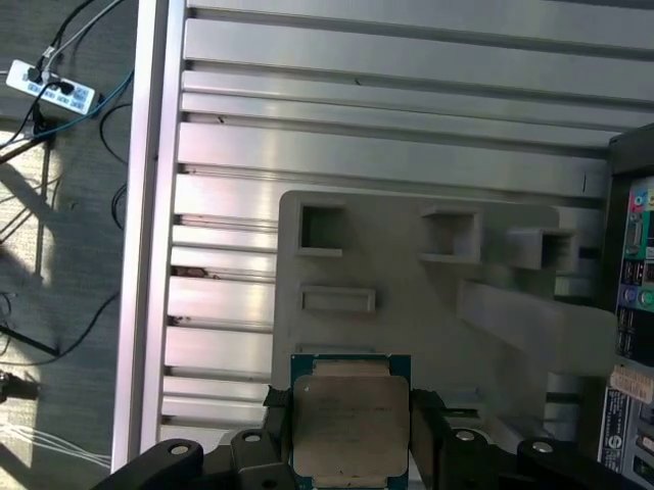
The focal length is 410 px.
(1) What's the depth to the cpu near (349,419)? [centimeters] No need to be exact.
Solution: About 15 centimeters
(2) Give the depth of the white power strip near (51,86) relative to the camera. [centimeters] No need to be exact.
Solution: About 108 centimeters
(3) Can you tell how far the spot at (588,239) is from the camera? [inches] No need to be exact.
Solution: About 13 inches
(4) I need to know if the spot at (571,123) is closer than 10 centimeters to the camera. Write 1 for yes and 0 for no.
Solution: 0
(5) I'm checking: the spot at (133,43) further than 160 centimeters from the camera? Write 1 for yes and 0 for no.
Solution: 0
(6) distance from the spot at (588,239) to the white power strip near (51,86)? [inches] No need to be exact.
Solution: About 51 inches
